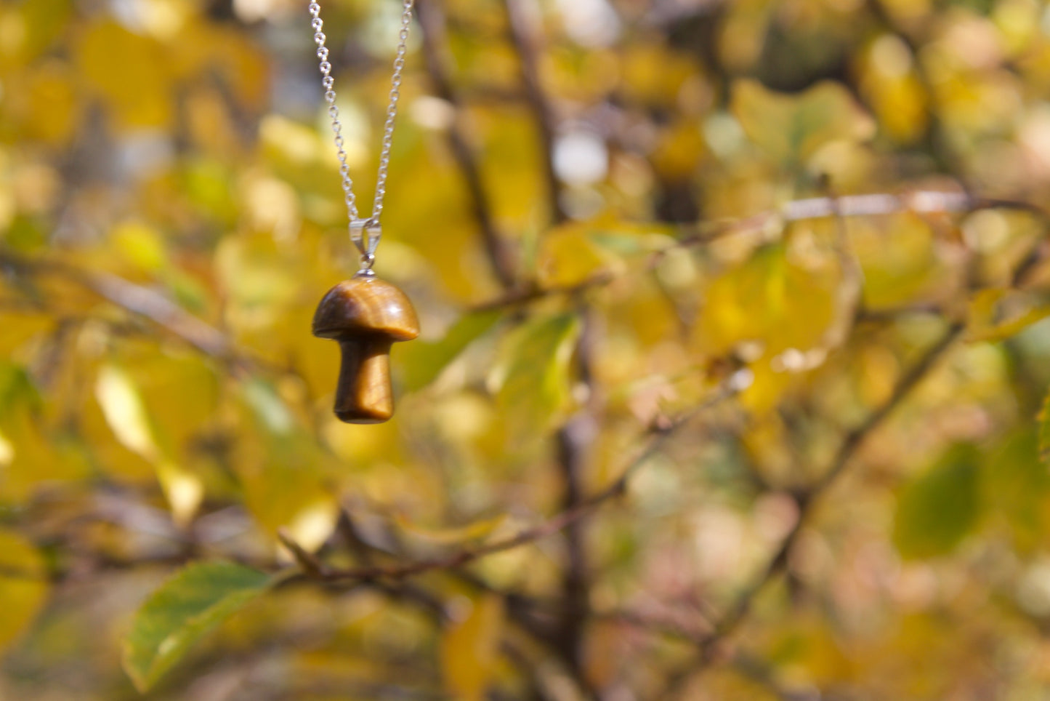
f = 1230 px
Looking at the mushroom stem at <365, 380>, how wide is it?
0.7 centimeters
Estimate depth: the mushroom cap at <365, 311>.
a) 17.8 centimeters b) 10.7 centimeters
a) 17.8 centimeters
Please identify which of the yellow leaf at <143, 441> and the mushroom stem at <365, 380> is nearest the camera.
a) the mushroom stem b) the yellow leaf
a) the mushroom stem
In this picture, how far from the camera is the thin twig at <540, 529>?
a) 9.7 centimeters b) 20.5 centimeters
b) 20.5 centimeters
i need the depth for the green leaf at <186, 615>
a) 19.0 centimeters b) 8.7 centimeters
a) 19.0 centimeters
